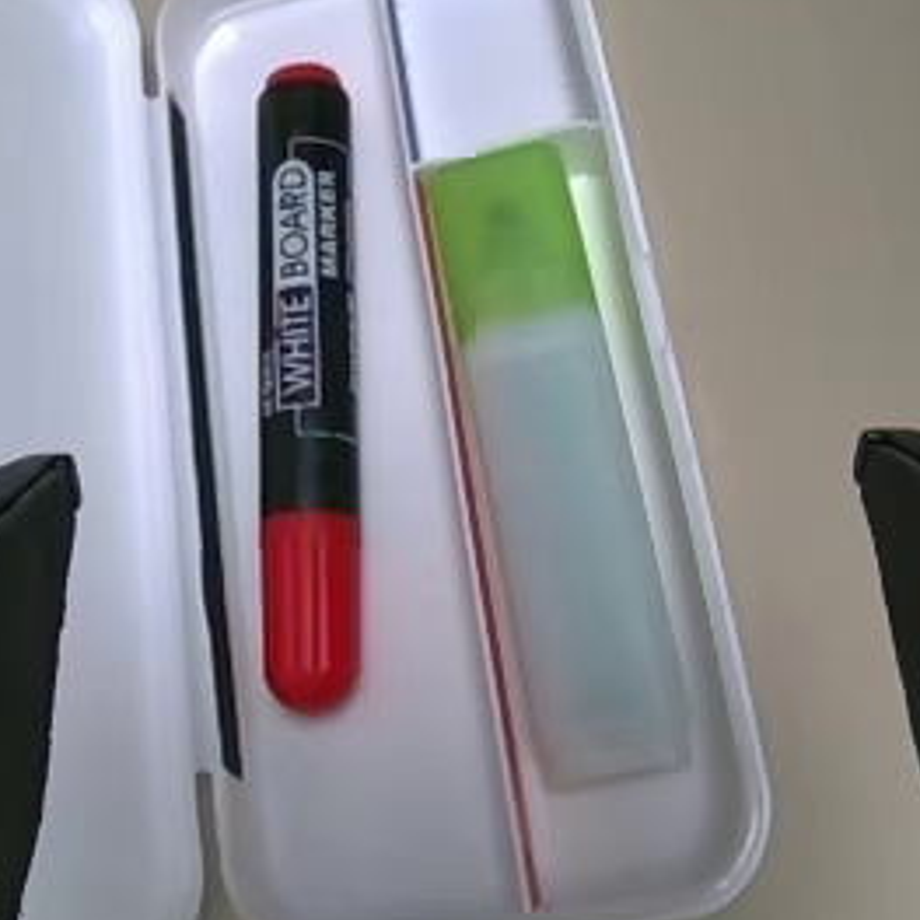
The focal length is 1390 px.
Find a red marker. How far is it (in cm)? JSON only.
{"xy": [313, 540], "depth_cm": 23.5}
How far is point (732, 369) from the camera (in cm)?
24.0
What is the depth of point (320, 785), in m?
0.231
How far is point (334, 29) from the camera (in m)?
0.282
